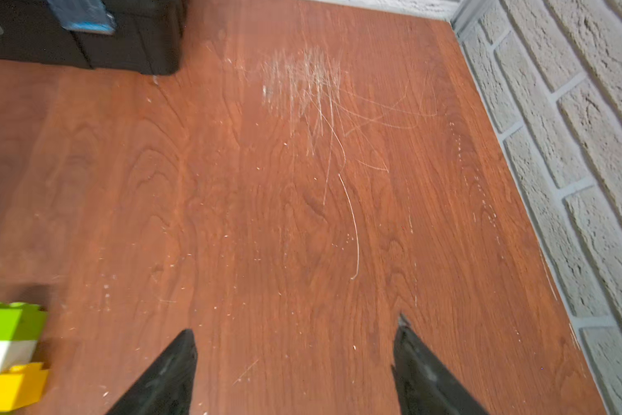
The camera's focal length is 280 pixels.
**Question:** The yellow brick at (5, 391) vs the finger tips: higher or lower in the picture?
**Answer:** lower

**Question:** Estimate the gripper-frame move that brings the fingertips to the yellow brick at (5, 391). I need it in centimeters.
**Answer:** left: 19.5 centimeters, then down: 10.5 centimeters, then forward: 4.3 centimeters

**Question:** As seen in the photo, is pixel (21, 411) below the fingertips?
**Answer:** yes

